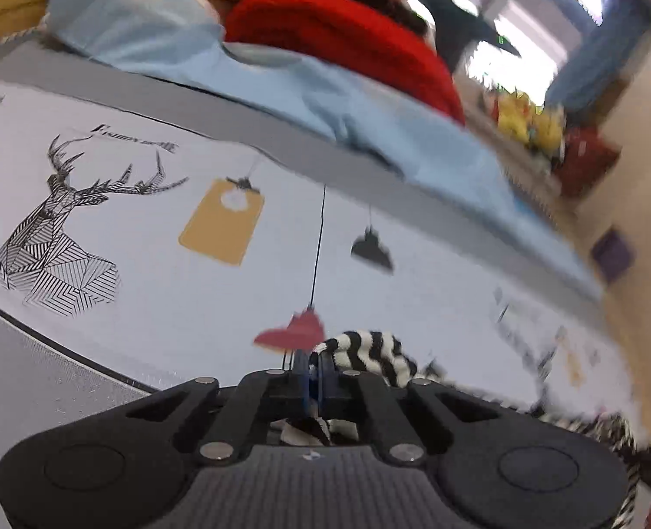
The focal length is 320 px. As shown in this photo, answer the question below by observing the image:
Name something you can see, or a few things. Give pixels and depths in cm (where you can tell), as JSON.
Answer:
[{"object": "white printed sheet", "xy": [158, 283], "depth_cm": 23.7}, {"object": "grey mat", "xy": [32, 379]}, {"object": "red cushion", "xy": [349, 53], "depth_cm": 56.9}, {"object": "light blue cloth", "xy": [288, 97], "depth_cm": 58.2}, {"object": "black-and-white striped garment", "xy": [368, 352]}]

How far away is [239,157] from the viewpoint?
408 mm

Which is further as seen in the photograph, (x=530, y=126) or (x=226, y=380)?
(x=530, y=126)

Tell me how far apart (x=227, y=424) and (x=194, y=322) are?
0.181 meters

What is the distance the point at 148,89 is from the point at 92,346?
485 millimetres

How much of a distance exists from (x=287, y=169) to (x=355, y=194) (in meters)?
0.106

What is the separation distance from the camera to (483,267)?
1.680 feet

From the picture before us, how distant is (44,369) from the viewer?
147 millimetres

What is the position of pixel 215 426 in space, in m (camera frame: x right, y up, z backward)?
(-0.026, -0.038, -0.066)

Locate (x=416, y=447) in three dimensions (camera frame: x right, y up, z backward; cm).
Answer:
(2.0, -3.9, -6.0)

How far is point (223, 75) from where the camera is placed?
54.9cm

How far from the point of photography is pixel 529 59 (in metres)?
1.594

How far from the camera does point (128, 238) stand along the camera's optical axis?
0.250 meters

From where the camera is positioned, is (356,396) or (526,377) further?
(526,377)

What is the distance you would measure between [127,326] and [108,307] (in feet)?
0.076

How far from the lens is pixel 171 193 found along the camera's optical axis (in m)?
0.310

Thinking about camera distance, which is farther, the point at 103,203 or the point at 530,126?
the point at 530,126

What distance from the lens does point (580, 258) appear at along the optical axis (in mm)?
999
